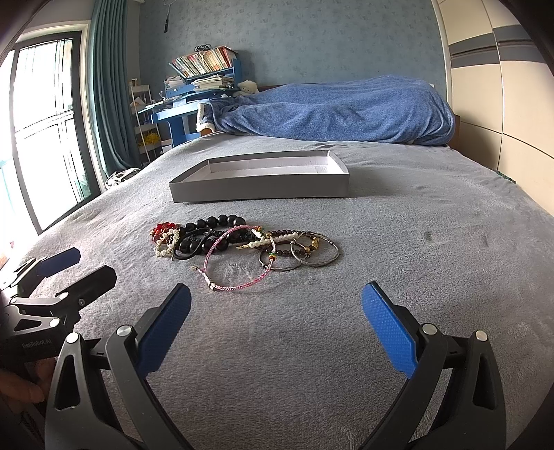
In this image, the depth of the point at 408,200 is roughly 11 in.
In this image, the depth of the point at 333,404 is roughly 3 in.
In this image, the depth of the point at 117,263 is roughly 8 in.
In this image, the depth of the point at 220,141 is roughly 37 in.
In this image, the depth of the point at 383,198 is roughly 12 in.
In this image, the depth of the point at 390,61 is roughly 47 in.
